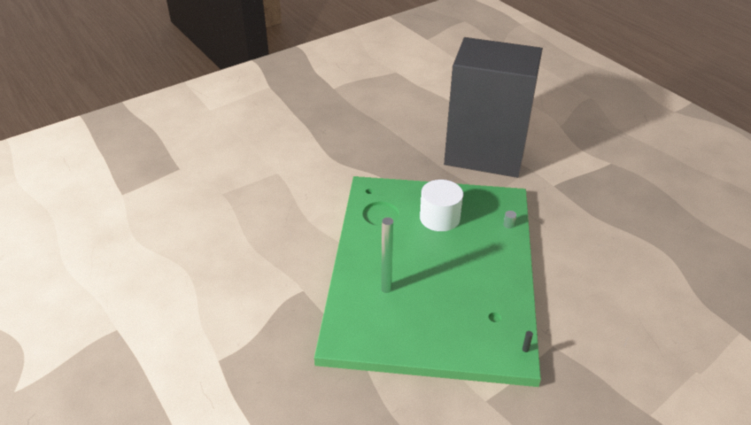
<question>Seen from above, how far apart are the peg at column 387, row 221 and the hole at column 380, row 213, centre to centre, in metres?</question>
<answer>0.078m</answer>
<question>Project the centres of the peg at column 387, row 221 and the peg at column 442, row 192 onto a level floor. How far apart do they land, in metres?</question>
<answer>0.085m</answer>
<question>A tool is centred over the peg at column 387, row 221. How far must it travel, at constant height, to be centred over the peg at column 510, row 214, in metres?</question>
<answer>0.115m</answer>
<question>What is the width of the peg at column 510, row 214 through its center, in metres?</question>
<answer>0.008m</answer>
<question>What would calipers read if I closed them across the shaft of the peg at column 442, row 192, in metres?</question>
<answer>0.031m</answer>
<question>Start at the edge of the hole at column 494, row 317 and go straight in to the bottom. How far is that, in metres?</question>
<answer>0.004m</answer>
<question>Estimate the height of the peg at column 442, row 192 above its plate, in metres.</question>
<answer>0.025m</answer>
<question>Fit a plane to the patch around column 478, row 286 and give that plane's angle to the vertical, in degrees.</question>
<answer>90°</answer>
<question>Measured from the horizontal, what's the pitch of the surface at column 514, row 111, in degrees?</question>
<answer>90°</answer>
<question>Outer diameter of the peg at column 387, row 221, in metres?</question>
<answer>0.007m</answer>
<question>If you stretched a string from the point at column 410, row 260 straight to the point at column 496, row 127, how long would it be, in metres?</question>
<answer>0.138m</answer>
